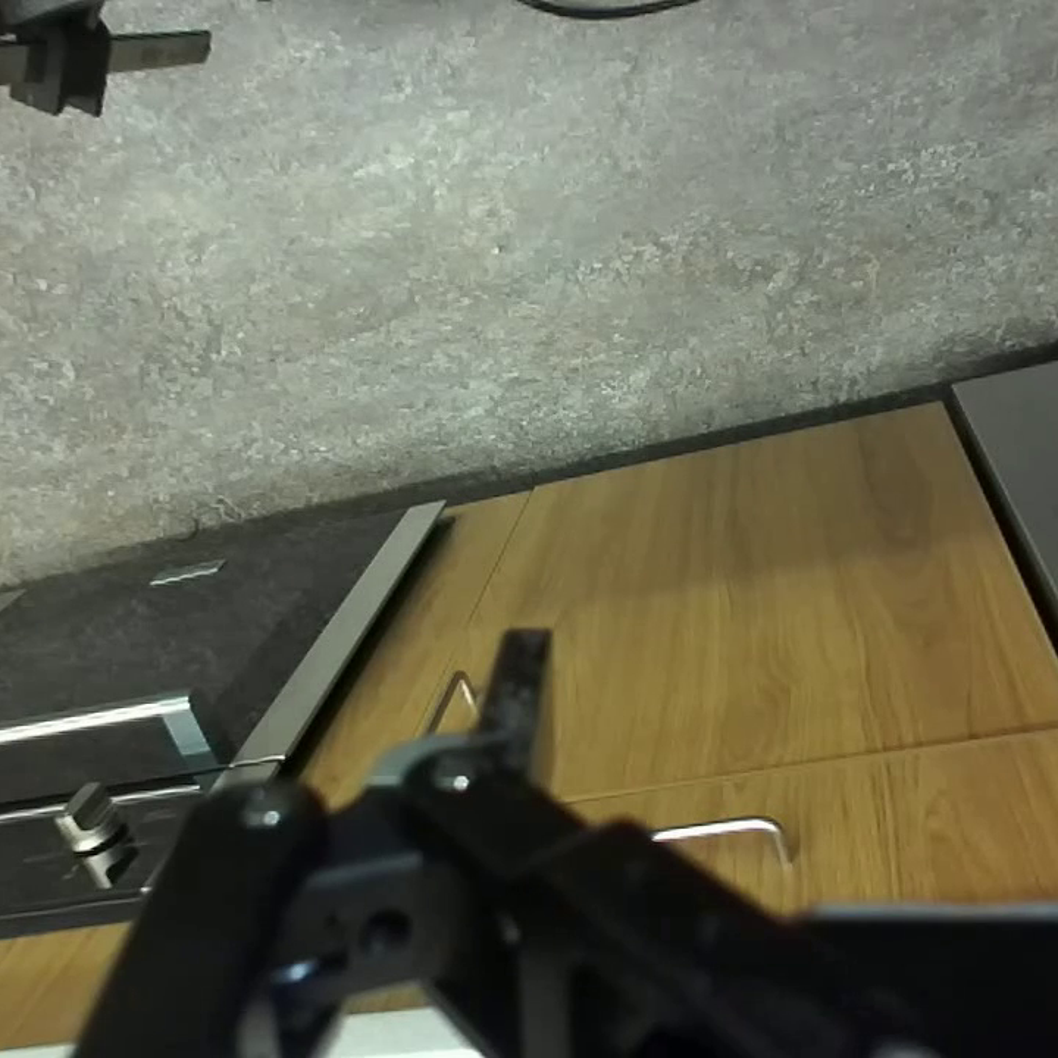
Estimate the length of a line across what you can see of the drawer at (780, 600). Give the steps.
True size: about 43.1 cm
Edge pixels: (467, 653), (1012, 562)
Apparent size = sqrt((1012 - 467)^2 + (653 - 562)^2) = 553 px
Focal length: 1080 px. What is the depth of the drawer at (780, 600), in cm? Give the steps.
Distance = focal length * true size / apparent size = 1080 * 43.1 / 553 = 84.2 cm
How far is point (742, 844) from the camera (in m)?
0.589
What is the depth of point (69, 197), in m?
1.271
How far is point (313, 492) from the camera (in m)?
1.387
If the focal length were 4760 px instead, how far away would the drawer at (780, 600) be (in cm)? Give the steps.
Distance = focal length * true size / apparent size = 4760 * 43.1 / 553 = 371.0 cm
